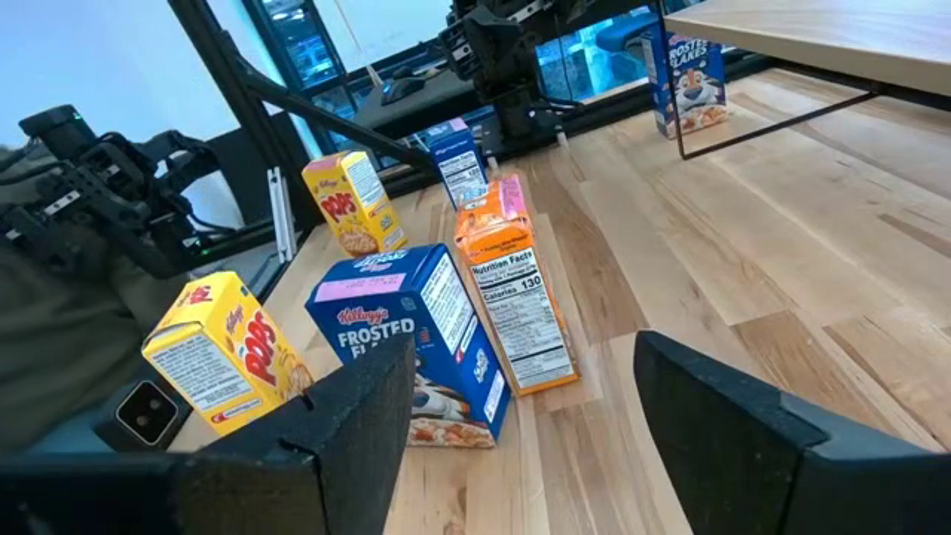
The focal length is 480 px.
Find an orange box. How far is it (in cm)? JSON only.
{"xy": [494, 222], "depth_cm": 26.2}
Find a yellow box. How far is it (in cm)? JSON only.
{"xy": [216, 347], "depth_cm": 28.8}
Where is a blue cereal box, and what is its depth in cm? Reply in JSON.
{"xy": [384, 294], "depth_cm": 23.6}
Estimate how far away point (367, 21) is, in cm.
317.1
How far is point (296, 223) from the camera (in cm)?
76.7
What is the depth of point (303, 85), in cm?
347.5
